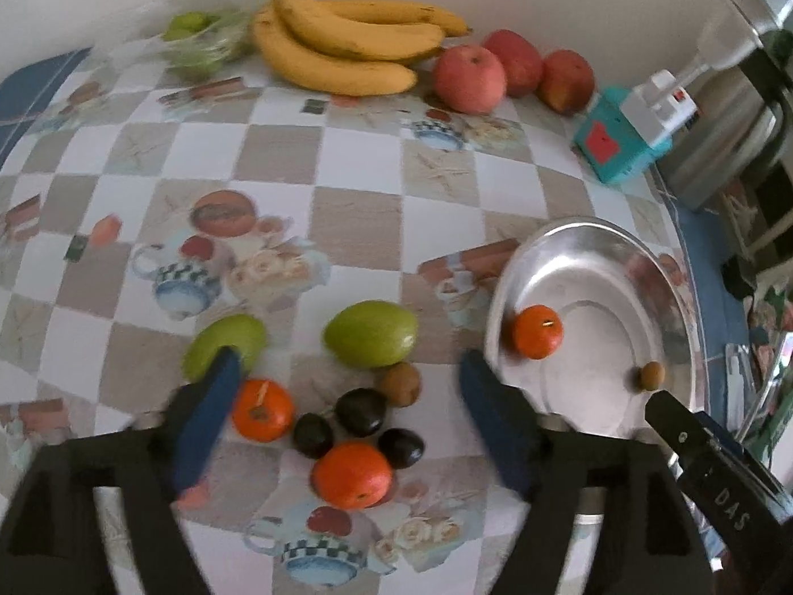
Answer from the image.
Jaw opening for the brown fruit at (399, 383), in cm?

Looks like 2.3 cm.

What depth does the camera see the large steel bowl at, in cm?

Depth: 23.4 cm.

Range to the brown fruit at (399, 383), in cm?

Close to 18.2 cm.

